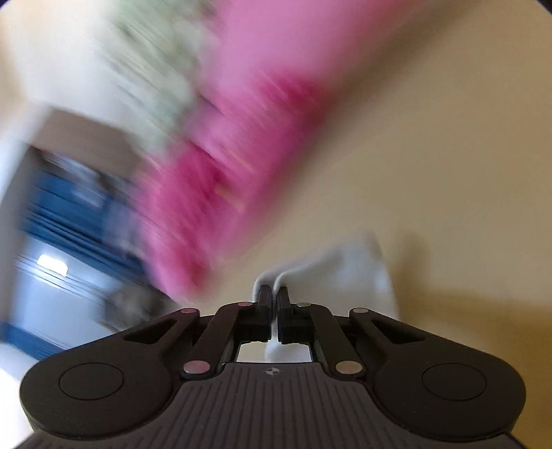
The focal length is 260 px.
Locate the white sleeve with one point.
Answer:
(358, 266)

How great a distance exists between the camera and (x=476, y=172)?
136mm

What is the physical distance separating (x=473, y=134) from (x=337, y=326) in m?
0.18

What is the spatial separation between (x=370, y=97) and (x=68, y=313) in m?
2.90

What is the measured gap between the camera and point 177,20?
387mm

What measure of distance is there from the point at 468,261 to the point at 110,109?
2.29m

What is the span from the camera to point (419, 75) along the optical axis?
20.8 centimetres

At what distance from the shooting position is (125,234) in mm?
1737

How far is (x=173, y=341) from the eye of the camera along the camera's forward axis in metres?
0.07

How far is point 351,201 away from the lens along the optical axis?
0.26 metres

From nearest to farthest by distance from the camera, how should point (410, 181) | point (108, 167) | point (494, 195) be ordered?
point (494, 195) < point (410, 181) < point (108, 167)

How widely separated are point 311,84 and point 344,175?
131 millimetres

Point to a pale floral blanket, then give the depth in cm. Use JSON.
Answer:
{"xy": [155, 79], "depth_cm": 49.8}

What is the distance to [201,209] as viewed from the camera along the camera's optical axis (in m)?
0.64

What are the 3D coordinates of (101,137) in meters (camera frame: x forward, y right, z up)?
(1.670, -1.428, 0.776)

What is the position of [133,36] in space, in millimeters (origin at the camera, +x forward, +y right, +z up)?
(500, -413, 569)

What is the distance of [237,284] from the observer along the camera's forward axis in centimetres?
49.1

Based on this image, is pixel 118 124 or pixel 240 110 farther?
pixel 118 124

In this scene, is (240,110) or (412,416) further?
(240,110)
